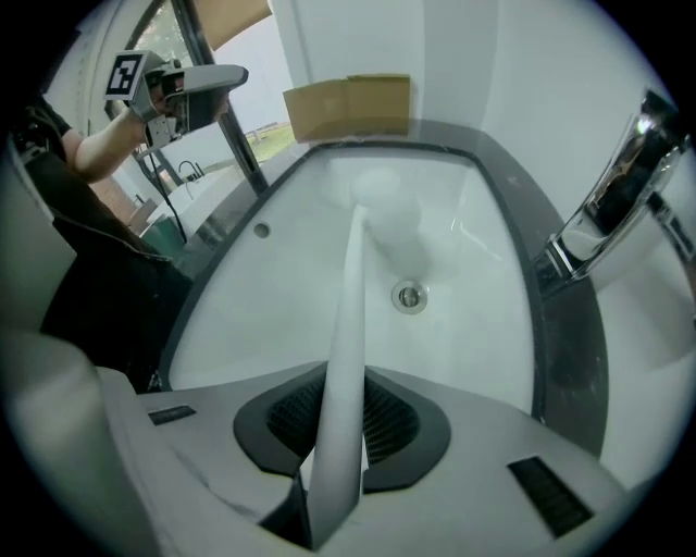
From this vantage point, how far off is point (319,157) (inches)? 11.9
Depth of point (352,140) from the viewer (inches)? 11.3
what's the real distance point (352,140) to point (463,153)
(in inches) 8.9
Find the real distance, not the image one, between point (310,153) and point (455,169). (in inches) 11.5
Quick one: point (310,153) nearer the lens than point (455,169)? Write 1 for yes and 0 for no. 0
In this picture, how far from the camera is point (463,153) (inches)? 9.3
